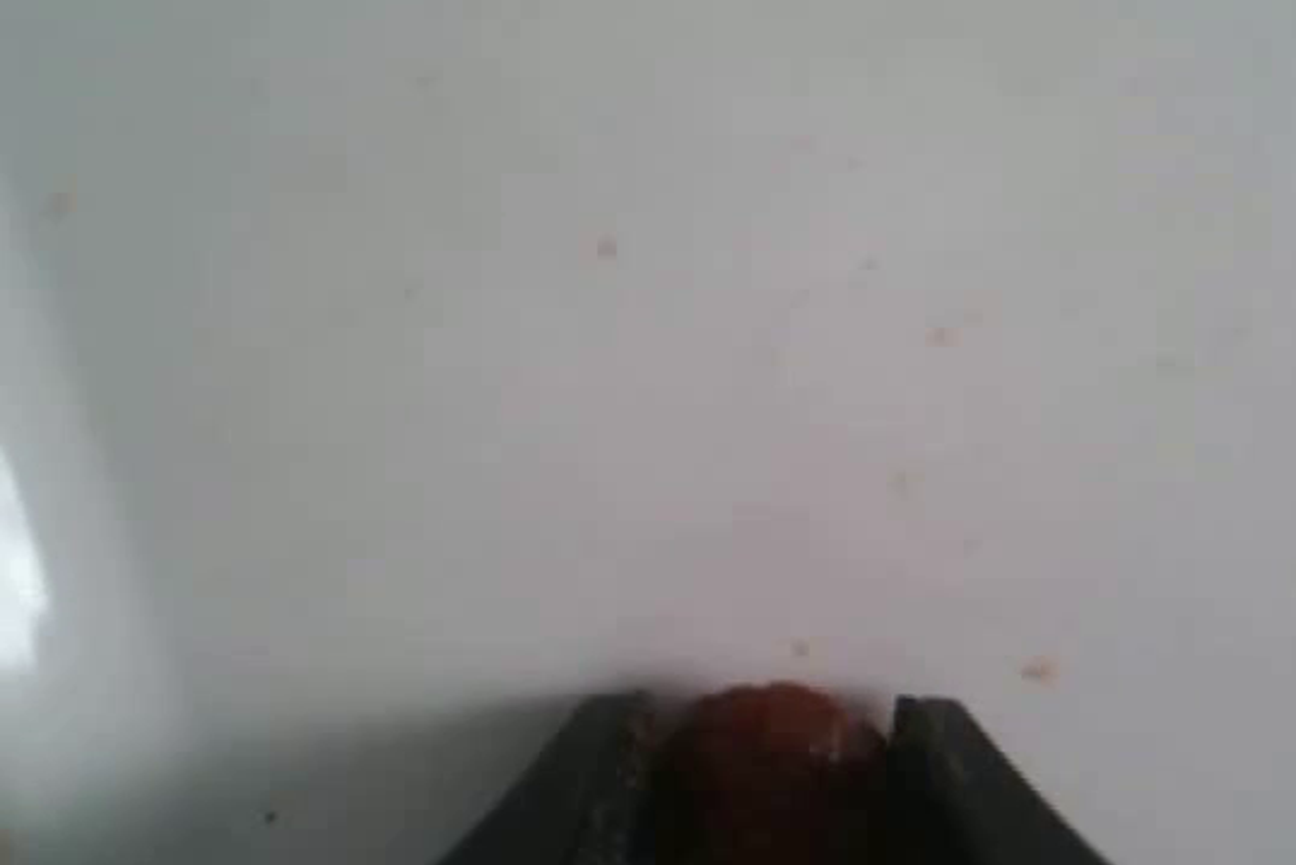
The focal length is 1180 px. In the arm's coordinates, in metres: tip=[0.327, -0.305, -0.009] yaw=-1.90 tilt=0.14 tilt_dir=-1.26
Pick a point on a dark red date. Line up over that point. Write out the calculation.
Dark red date: at (764, 803)
Where the gripper would land: (783, 783)
Gap right in the image ~ -0.004 m
Gap up in the image ~ 0.006 m
Image right, in the arm's axes = (cos(yaw), sin(yaw)) = (cos(-1.90), sin(-1.90)) = (-0.323, -0.946)
Image up, in the arm's axes = (-sin(yaw), cos(yaw)) = (0.946, -0.323)
Move = gap right * image right + gap up * image up = -0.004 * (-0.323, -0.946) + 0.006 * (0.946, -0.323) = (0.007, 0.002) m
Target = tip + move = (0.327, -0.305) + (0.007, 0.002) = (0.334, -0.303) m
Length of the move = sqrt(0.007**2 + 0.002**2) = 0.007 m
Lined up before moving (within 0.02 m)? 0.007 < 0.02, so yes
